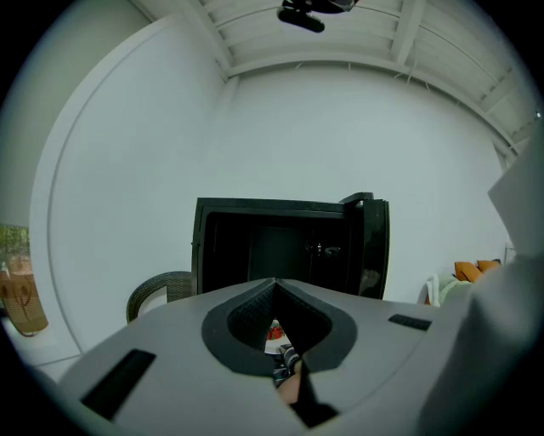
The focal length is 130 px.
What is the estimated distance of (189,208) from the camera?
87.6 cm

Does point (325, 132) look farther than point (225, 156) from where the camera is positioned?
No

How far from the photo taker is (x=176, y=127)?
2.196 ft

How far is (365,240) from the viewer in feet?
0.63

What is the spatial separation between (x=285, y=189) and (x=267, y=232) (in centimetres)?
37.4

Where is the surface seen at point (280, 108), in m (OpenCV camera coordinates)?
(0.066, -0.909, 0.895)

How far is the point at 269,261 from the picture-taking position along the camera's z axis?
0.53 meters

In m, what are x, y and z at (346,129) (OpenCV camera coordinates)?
(0.543, -0.648, 0.768)

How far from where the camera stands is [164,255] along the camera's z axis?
26.21 inches

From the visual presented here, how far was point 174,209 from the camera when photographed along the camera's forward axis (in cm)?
75.3

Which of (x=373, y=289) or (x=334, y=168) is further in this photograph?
(x=334, y=168)

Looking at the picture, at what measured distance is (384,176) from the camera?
0.69m

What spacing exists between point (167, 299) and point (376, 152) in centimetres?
165.7

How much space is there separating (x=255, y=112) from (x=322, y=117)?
569mm

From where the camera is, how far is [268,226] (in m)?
0.55

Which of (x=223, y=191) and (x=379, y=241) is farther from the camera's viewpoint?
(x=223, y=191)

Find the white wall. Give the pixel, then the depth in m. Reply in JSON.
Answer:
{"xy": [340, 128], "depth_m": 0.778}

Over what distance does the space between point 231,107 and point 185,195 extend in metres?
0.95
